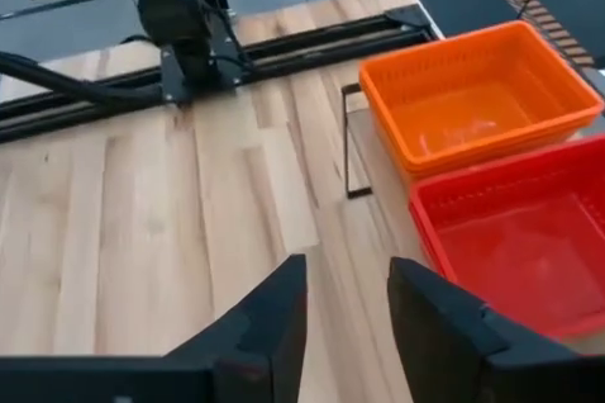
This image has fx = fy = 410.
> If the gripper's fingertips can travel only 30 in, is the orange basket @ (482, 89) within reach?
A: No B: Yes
B
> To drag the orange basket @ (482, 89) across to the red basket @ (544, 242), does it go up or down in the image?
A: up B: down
B
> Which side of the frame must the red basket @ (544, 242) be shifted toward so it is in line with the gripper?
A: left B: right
A
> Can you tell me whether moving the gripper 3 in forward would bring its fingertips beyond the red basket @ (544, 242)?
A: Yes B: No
B
